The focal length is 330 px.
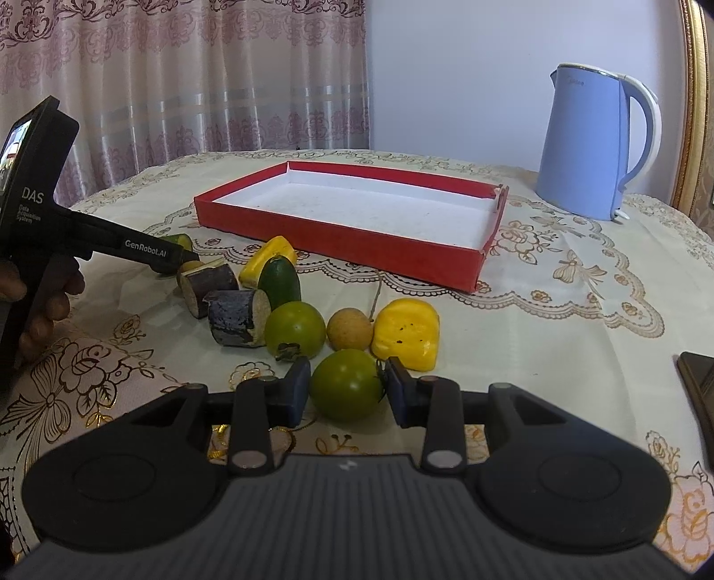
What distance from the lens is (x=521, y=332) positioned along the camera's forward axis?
20.4 cm

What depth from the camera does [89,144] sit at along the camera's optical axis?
681mm

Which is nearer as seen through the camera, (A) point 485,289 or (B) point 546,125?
(A) point 485,289

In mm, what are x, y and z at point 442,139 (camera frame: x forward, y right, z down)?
(1173, 375, -558)

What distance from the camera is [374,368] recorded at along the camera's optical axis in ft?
0.446

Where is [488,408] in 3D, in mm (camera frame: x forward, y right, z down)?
(83, 40, 35)

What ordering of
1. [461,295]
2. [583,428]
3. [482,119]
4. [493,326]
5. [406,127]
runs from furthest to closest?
[406,127] → [482,119] → [461,295] → [493,326] → [583,428]

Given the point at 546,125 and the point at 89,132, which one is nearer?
the point at 89,132

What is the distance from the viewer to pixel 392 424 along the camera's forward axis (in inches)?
5.78

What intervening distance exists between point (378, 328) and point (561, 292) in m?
0.169

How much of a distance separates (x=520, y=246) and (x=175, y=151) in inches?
41.34

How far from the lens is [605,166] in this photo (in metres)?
0.351

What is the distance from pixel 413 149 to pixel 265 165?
857 mm

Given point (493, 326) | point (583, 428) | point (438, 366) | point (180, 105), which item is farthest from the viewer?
point (180, 105)

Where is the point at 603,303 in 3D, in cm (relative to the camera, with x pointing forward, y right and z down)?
(22.2, 22.1, 1.7)

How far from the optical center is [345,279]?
26.4 cm

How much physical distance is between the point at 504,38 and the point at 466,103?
30.7 cm

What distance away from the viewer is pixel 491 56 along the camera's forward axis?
878mm

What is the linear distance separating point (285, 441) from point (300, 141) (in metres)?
1.288

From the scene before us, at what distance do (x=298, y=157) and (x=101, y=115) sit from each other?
0.651 metres

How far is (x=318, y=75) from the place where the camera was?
1.155 meters

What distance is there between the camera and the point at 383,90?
1243mm

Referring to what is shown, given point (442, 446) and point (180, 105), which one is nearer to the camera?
point (442, 446)
